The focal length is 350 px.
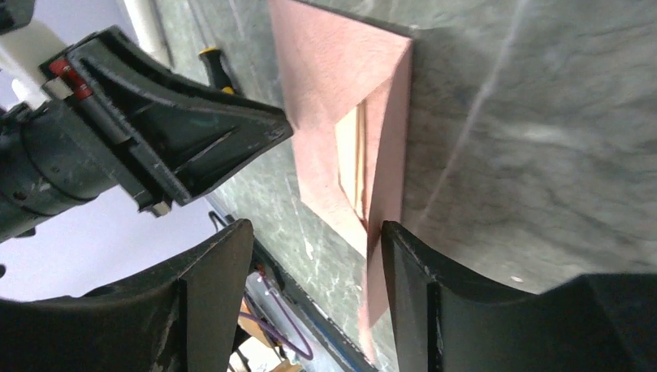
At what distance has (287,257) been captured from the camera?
471 millimetres

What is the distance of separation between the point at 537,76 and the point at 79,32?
74.3cm

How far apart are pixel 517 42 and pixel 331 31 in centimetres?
8.9

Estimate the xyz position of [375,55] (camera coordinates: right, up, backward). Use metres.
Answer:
(0.020, 0.055, -0.148)

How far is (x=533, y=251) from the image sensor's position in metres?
0.133

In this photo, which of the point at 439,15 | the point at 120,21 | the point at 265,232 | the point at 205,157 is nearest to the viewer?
the point at 439,15

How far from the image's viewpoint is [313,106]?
21.4cm

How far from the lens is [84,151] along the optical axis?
0.194 metres

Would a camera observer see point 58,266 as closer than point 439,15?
No

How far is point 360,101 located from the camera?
0.564 ft

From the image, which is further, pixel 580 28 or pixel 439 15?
pixel 439 15

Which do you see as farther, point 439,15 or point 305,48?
point 305,48

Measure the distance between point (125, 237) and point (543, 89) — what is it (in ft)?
2.841

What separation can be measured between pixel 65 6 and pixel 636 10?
0.764 meters

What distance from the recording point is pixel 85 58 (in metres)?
0.168

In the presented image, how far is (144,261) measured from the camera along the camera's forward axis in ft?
2.719

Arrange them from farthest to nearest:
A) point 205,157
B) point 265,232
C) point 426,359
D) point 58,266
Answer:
1. point 58,266
2. point 265,232
3. point 205,157
4. point 426,359

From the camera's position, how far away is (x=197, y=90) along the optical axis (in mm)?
226

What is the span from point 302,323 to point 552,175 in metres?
0.546

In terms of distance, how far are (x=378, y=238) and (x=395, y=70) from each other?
0.072m

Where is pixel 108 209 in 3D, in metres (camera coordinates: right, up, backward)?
(-0.463, -0.049, -0.740)

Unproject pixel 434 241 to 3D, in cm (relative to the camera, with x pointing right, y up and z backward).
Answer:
(5.5, -2.9, -18.2)

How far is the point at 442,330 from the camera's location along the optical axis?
71mm
